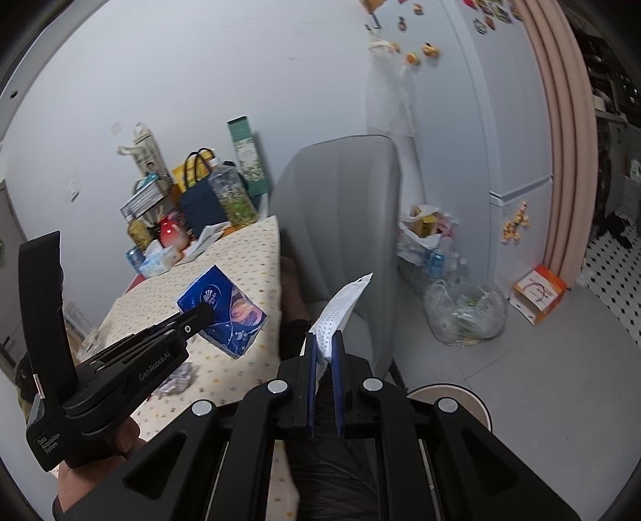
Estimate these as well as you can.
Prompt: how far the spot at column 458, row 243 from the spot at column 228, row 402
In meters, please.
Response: 1.148 m.

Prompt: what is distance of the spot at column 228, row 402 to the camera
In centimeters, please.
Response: 24.7 cm.

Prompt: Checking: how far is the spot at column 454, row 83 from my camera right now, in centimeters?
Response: 53.9 cm.

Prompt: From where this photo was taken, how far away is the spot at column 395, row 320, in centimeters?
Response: 48.1 cm.

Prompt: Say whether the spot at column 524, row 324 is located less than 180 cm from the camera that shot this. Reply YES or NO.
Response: YES.

